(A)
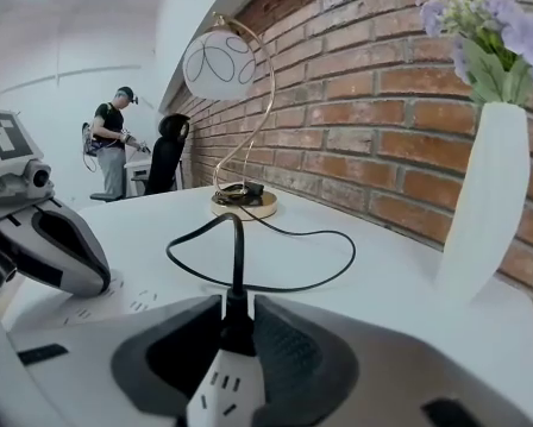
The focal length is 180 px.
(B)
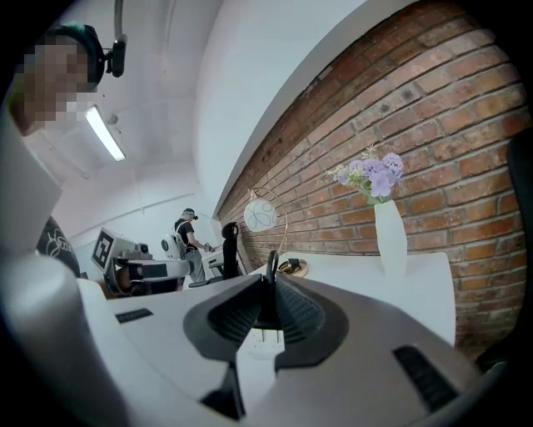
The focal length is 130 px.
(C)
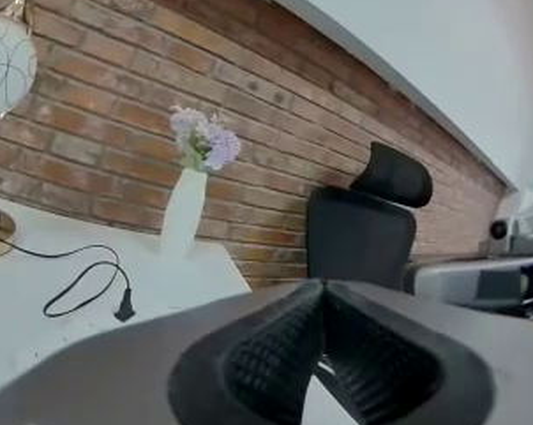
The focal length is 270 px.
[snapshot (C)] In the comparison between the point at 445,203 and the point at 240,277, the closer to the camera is the point at 240,277.
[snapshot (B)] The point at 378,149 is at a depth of 285 millimetres.
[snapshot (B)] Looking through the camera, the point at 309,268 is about 514 millimetres away.
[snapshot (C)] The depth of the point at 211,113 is 657 millimetres.
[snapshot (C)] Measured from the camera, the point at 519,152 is 1527 millimetres away.
